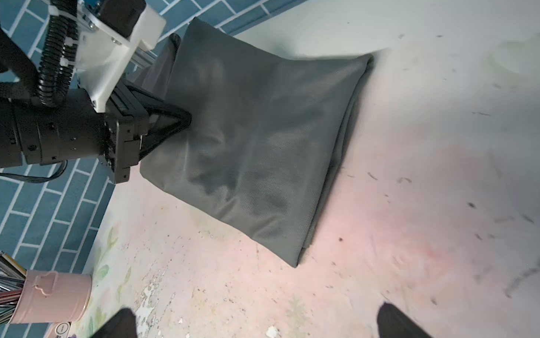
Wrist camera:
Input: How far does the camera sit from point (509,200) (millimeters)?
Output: 174 mm.
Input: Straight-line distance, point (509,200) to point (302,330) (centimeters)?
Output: 17.8 cm.
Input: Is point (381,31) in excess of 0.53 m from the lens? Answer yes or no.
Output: No.
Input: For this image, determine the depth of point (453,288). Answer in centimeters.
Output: 17.4 cm.
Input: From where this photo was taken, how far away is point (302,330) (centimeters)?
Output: 22.1 cm.
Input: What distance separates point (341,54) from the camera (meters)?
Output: 0.304 m.
